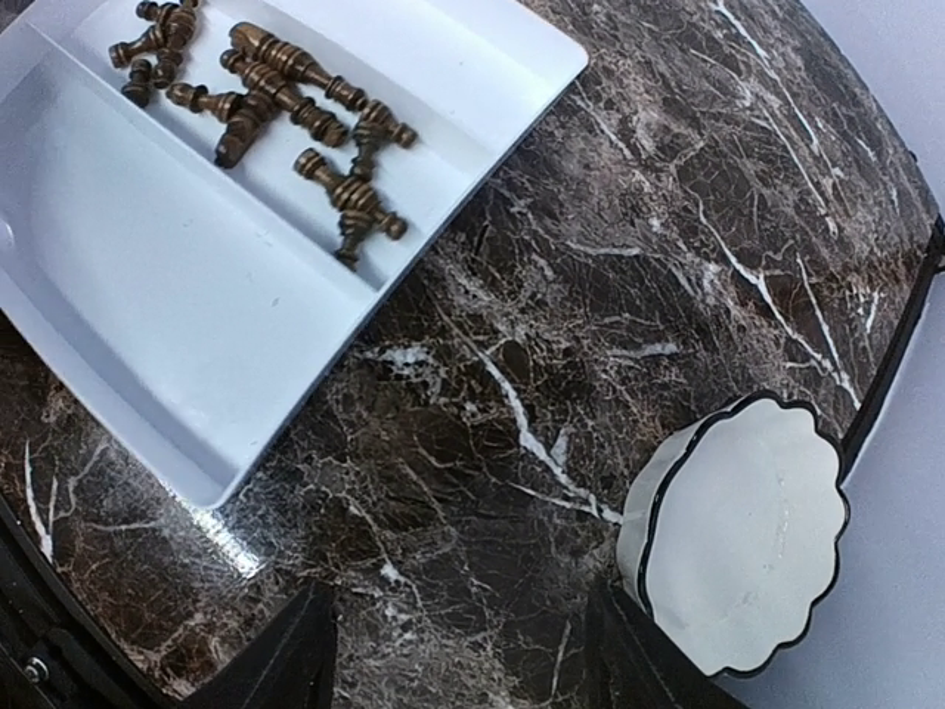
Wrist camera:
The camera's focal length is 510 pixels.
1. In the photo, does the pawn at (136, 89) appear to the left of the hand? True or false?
true
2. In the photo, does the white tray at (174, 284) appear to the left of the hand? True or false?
true
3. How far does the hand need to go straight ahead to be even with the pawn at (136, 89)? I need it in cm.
17.2 cm
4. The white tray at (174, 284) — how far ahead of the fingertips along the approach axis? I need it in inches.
5.1 in
